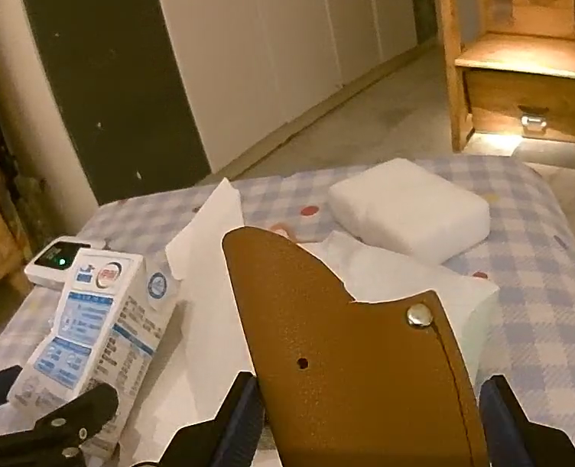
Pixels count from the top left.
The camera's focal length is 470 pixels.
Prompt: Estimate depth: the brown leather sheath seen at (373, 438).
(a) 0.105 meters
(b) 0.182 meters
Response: a

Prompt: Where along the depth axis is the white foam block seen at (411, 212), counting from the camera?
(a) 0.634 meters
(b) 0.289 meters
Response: b

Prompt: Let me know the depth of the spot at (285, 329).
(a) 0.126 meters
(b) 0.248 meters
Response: a

